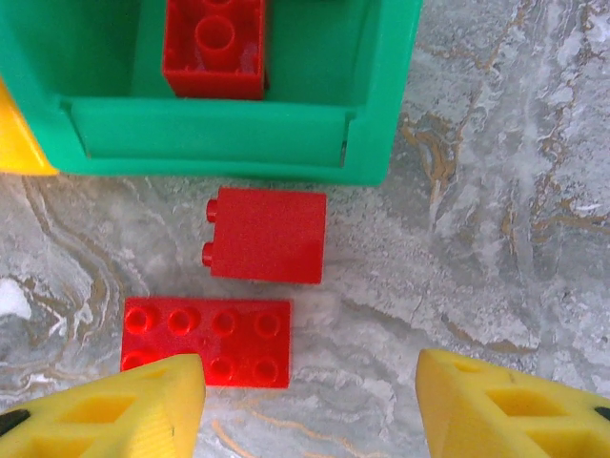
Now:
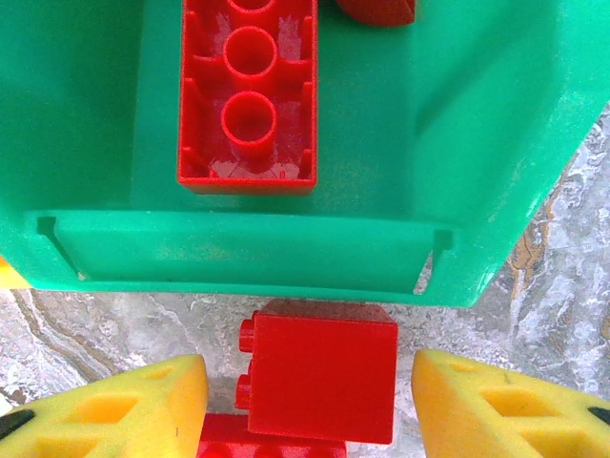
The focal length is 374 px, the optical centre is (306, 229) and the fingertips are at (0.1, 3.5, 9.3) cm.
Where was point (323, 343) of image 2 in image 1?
[269, 208]
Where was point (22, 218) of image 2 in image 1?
[49, 97]
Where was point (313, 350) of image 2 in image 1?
[261, 214]
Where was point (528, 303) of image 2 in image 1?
[443, 206]
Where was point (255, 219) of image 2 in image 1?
[219, 106]
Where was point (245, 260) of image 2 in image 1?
[212, 141]
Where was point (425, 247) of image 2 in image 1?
[340, 125]
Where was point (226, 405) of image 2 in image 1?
[198, 289]
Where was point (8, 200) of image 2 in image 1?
[41, 80]
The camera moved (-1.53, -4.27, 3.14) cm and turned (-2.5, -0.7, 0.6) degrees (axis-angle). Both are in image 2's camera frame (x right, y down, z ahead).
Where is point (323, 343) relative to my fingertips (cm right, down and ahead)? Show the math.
Match in image 1: (269, 208)
Lens distortion: small
Corrected for the turn = (269, 208) rotated by (2.5, 0.7, -0.6) degrees = (273, 192)
Shift in y = 192 - 343 = -151 px
Pixels from centre = 192 - 229 = -37 px
Depth = (focal length * move down - pixels from centre * move ahead) / shift = (374 * (-4.27) - (-37) * 3.14) / (-151) = (-1596.98 - (-116.18)) / (-151) = -1480.8 / (-151) = 9.8 cm
Right of the camera = (x - centre x) * depth / focal length = (323 - 306) * 9.8 / 374 = 0.4 cm
Down from the camera = (y - centre y) * depth / focal length = (343 - 229) * 9.8 / 374 = 3.0 cm
From the fingertips = (right, down, depth) - fingertips = (0.4, 3.0, 9.8) - (0.1, 3.5, 9.3) = (0.3, -0.5, 0.5) cm
Is that point where the fingertips would close? maybe
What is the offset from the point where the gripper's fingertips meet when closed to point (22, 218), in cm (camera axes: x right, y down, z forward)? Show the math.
Match in image 1: (49, 97)
Lens distortion: small
Corrected for the turn = (49, 97) rotated by (2.5, 0.7, -0.6) degrees = (50, 82)
Shift in y = 82 - 218 = -136 px
Pixels from centre = 82 - 229 = -147 px
Depth = (focal length * move down - pixels from centre * move ahead) / shift = (374 * (-4.27) - (-147) * 3.14) / (-136) = (-1596.98 - (-461.58)) / (-136) = -1135.4 / (-136) = 8.3 cm
Right of the camera = (x - centre x) * depth / focal length = (22 - 306) * 8.3 / 374 = -6.3 cm
Down from the camera = (y - centre y) * depth / focal length = (218 - 229) * 8.3 / 374 = -0.2 cm
From the fingertips = (right, down, depth) - fingertips = (-6.3, -0.2, 8.3) - (0.1, 3.5, 9.3) = (-6.4, -3.7, -1.0) cm
Is that point where the fingertips would close? no
